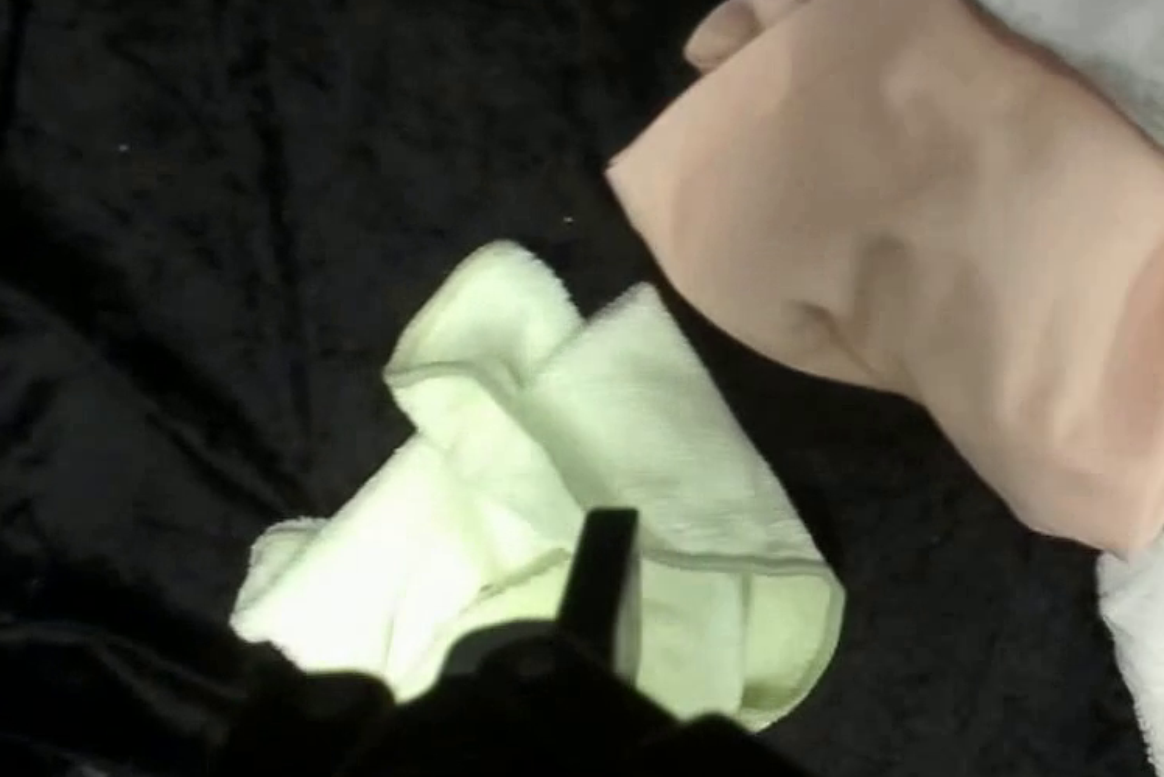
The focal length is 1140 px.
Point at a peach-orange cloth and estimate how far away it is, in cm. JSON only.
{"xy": [912, 212], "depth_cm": 29.8}
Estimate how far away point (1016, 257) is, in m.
0.295
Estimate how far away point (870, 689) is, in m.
0.404
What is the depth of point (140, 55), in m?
0.323
